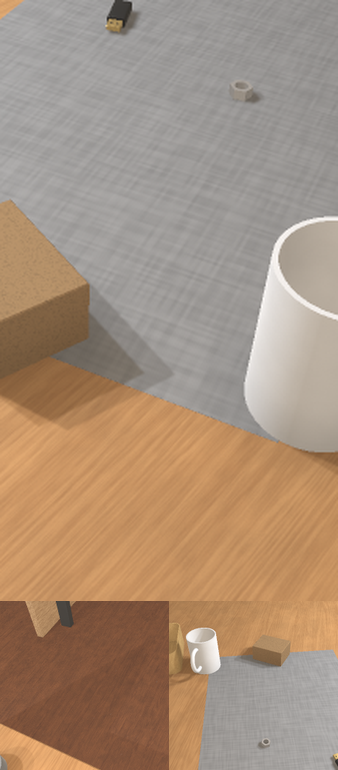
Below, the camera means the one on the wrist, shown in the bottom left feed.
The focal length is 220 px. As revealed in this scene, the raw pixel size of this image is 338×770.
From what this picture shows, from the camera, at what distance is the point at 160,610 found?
1.90 m

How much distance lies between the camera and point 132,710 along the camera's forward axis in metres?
1.29

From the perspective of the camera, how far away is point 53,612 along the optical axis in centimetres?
191.9

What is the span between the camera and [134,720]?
124.7cm

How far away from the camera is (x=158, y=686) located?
1385 millimetres
